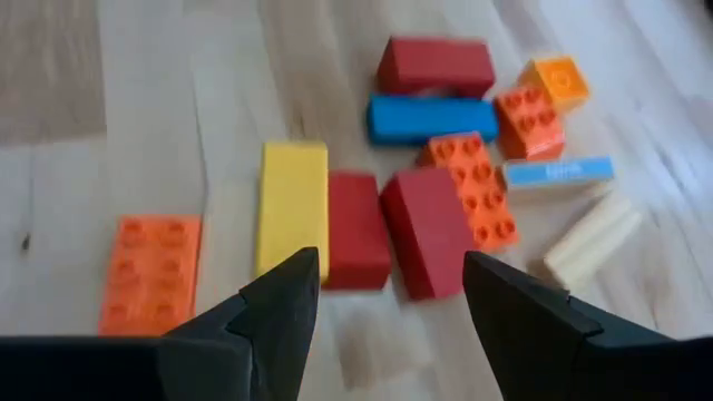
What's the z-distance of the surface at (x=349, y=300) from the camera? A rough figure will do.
7 in.
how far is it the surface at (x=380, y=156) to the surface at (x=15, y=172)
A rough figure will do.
7 in.
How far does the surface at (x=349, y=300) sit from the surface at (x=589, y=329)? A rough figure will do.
5 in.
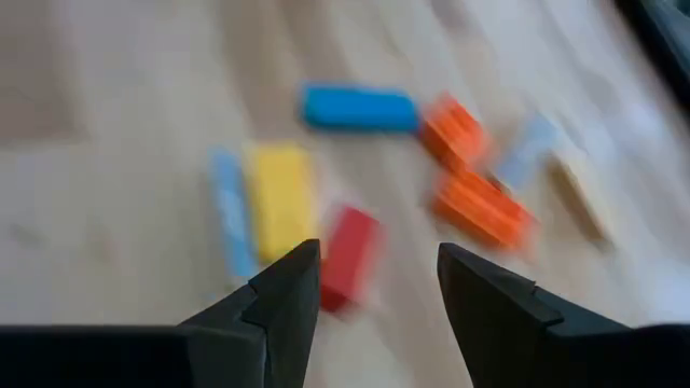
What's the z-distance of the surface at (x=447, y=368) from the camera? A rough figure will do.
8 in.
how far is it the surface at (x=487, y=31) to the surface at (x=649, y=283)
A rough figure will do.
9 in.
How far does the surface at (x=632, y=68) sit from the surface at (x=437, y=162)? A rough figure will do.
10 in.
